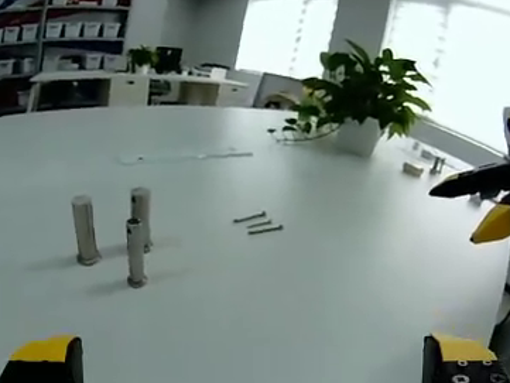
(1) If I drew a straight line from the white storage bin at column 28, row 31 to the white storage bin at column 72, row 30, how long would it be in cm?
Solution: ~80.8 centimetres
